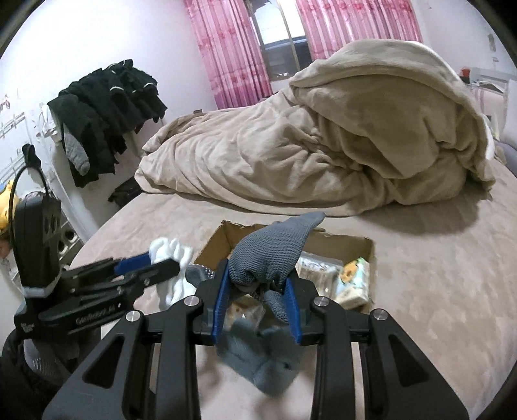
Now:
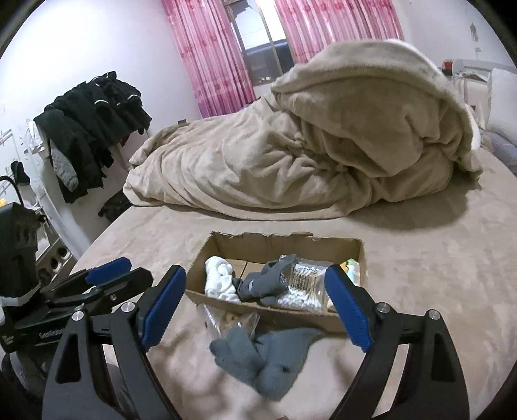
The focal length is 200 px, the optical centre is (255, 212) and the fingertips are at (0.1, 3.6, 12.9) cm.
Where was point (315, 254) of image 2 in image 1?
[325, 251]
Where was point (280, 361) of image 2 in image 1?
[282, 357]
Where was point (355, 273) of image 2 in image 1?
[364, 273]
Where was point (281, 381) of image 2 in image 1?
[282, 377]
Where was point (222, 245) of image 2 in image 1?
[232, 235]
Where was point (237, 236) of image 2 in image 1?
[248, 226]
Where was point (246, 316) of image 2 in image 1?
[251, 308]
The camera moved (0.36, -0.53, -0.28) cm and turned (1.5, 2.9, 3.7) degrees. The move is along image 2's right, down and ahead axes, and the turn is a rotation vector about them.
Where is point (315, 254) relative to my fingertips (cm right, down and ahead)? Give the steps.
In image 1: (325, 251)
Lens distortion: small
Without the rotation = (325, 251) rotated by (-1.5, -2.9, -3.7) degrees = (317, 252)
Parallax in x = 317 - 315 = 2 px, too small to triangulate
Depth ≈ 29.9 cm
Right of the camera ≈ 9.4 cm
Down from the camera ≈ 6.7 cm
Offset = (right, down, depth) - fingertips = (9.4, 6.7, 29.9) - (0.1, 3.6, 12.9) = (9.3, 3.1, 17.0) cm
Is that point where the fingertips would close? no
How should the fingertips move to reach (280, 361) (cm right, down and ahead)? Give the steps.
In image 1: (282, 357)
Lens distortion: too large to triangulate
Depth ≈ 17.5 cm
Right of the camera ≈ 2.7 cm
Down from the camera ≈ 16.7 cm
Offset = (right, down, depth) - fingertips = (2.7, 16.7, 17.5) - (0.1, 3.6, 12.9) = (2.6, 13.1, 4.6) cm
Is that point where the fingertips would close? no
